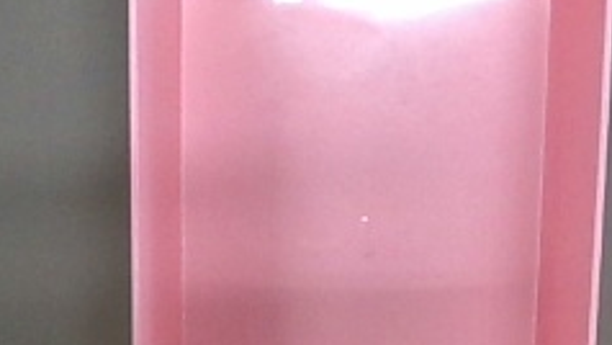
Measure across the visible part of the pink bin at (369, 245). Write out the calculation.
Real size ≈ 24.4 cm
Edge pixels: (132, 247), (597, 247)
Size in pixels = 597 - 132 = 465 px
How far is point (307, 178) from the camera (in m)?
0.604
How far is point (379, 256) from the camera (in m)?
0.611
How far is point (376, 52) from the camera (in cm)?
59.4
